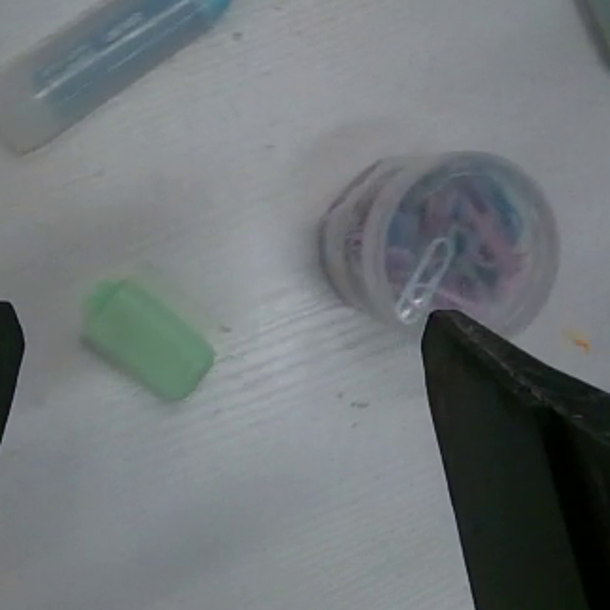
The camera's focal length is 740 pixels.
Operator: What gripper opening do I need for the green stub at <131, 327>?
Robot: 24 mm
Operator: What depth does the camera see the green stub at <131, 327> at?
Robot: 233 mm
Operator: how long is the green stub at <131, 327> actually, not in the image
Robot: 45 mm
